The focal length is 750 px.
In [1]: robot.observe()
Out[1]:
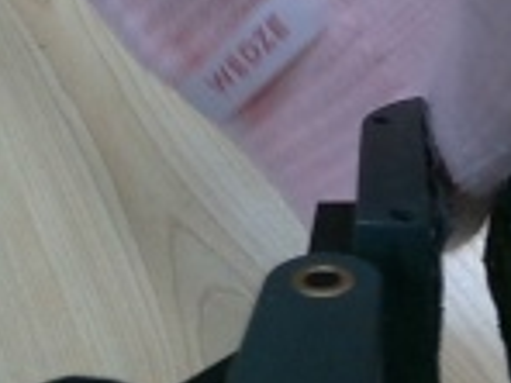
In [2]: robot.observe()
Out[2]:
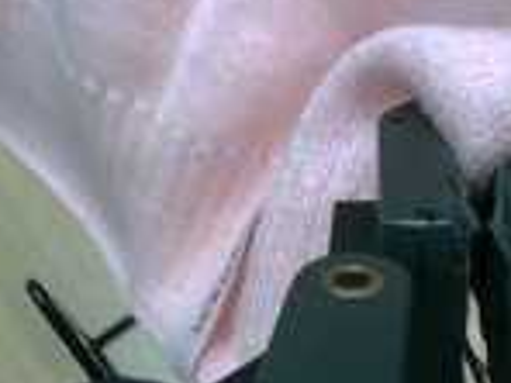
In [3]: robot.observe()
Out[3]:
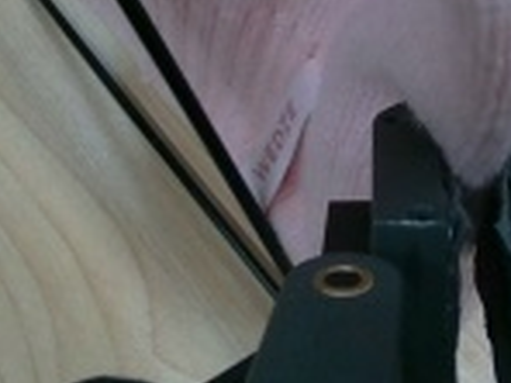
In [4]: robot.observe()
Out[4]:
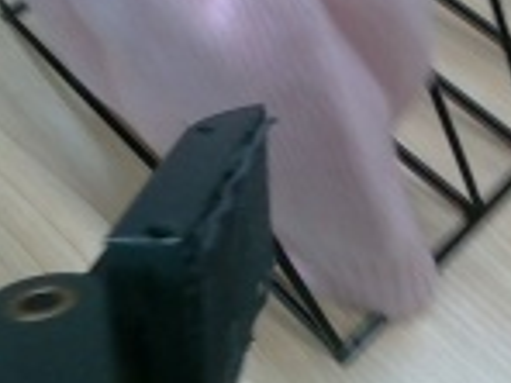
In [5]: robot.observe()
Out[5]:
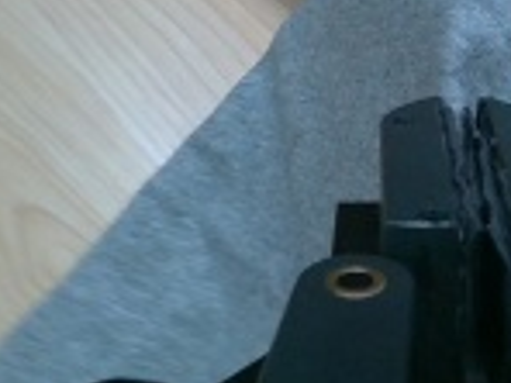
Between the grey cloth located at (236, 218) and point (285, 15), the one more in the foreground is the grey cloth located at (236, 218).
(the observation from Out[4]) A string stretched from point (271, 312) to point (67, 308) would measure 7 in.
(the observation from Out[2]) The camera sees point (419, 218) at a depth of 3 in.
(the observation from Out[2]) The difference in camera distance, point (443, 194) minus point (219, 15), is -3 in.
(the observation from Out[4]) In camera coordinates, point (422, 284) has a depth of 9 in.
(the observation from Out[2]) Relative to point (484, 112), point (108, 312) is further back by 12 in.
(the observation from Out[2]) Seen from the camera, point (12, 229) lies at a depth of 17 in.
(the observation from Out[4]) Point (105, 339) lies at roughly 3 in from the camera.
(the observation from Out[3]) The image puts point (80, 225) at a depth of 9 in.
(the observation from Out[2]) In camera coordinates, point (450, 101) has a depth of 4 in.
